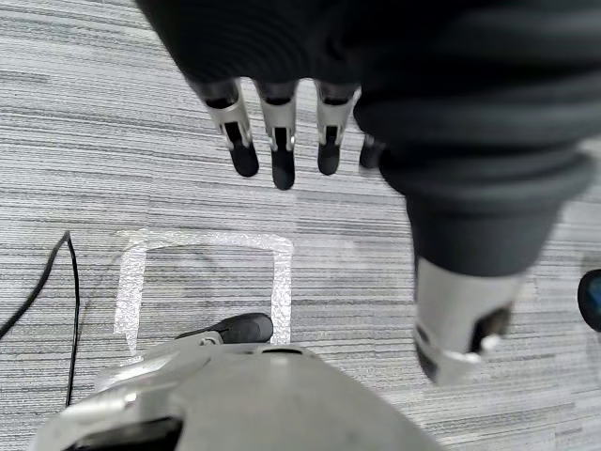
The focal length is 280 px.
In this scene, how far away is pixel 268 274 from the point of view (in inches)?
22.34

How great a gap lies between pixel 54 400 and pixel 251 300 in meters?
0.353

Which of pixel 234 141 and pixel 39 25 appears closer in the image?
pixel 234 141

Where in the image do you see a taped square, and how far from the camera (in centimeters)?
(202, 246), 54.8 centimeters

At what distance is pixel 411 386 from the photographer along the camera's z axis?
60.0cm

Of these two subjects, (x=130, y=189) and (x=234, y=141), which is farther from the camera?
(x=130, y=189)

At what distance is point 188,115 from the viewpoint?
1.894 feet

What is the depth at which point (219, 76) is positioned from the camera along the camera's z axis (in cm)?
7.7

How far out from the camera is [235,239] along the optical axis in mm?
563

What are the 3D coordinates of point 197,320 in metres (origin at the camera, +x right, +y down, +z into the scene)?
(-0.209, 0.160, 0.527)

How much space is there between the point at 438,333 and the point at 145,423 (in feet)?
0.381

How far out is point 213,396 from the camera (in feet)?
0.343

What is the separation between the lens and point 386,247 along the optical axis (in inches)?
25.05

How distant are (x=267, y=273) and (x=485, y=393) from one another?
0.560 meters

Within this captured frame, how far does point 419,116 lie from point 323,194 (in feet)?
1.920

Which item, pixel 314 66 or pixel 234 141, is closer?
pixel 314 66

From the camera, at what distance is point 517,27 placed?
0.098ft

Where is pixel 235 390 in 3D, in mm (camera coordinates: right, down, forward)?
(-29, 59, 108)
